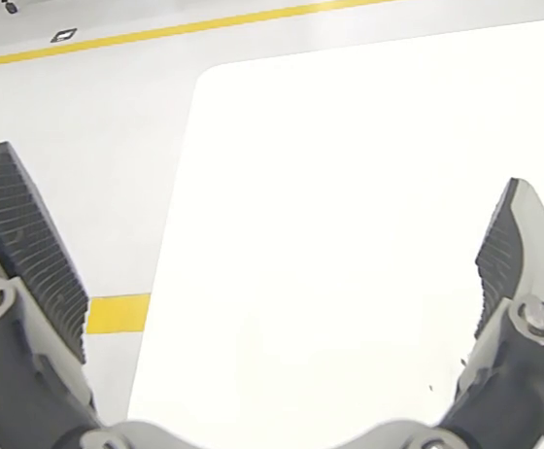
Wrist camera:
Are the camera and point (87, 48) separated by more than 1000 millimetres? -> yes
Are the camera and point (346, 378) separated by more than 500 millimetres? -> no
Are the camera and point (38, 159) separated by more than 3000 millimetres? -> no
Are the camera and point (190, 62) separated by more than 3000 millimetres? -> no
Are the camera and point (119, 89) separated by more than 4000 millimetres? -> no
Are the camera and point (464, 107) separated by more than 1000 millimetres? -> no
